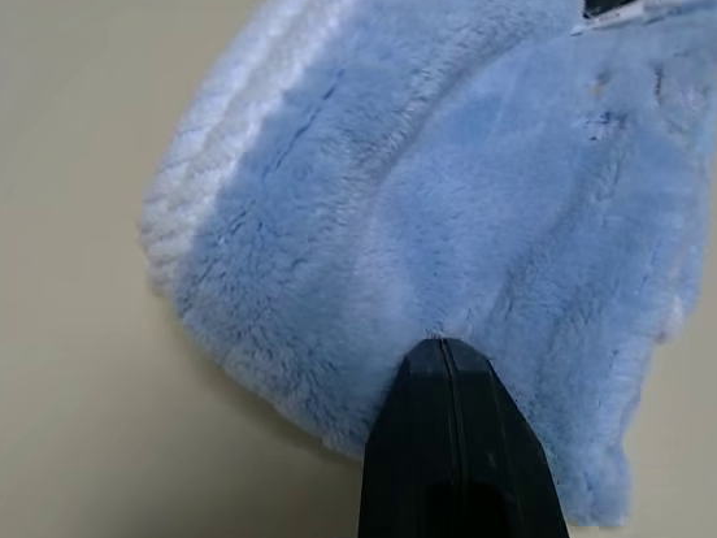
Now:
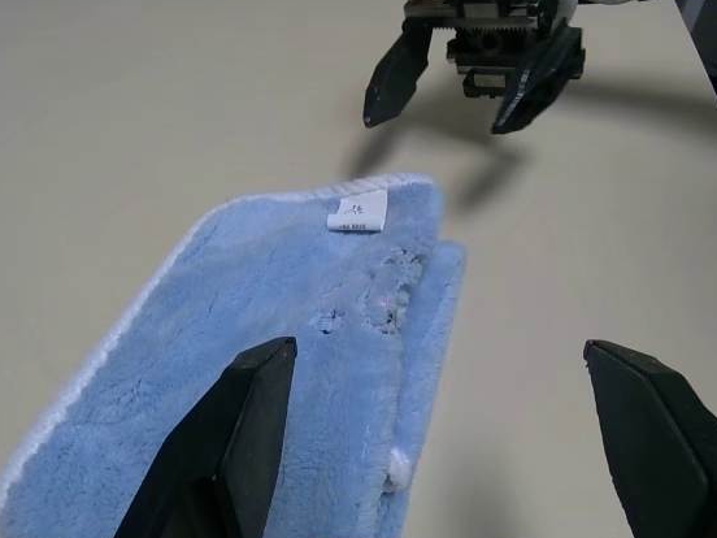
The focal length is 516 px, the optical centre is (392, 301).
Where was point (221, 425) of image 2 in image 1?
on the gripper
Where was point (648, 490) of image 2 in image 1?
on the gripper
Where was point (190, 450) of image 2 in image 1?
on the gripper
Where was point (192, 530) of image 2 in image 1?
on the gripper
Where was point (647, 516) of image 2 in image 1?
on the gripper
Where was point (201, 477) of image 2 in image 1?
on the gripper
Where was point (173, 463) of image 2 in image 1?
on the gripper
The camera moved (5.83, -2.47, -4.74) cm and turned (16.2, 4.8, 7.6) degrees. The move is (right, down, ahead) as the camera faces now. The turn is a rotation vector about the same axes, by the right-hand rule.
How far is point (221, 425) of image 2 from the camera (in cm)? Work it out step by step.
Same point in image 1: it moves with the camera, so can't triangulate
Depth ≈ 8.5 cm
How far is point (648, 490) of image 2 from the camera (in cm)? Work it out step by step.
Same point in image 1: it moves with the camera, so can't triangulate
Depth ≈ 9.0 cm
